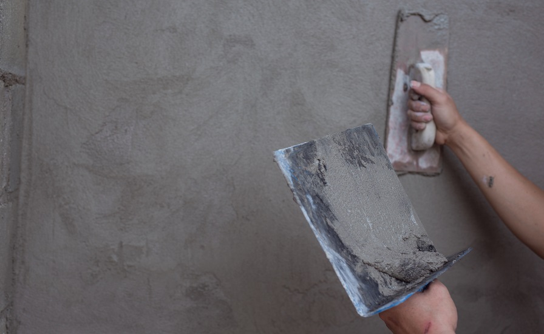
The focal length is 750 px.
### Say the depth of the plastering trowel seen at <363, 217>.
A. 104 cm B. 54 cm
A

